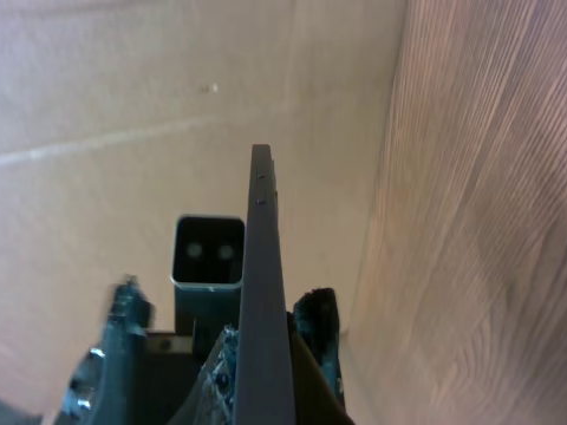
Query: i need the depth for point 422,249
Result: 20.5 inches.
Query: So how far away from us is point 293,393 in this picture?
Result: 2.5 inches.
Query: Is point 32,301 or point 229,157 the nearer one?
Result: Point 229,157.
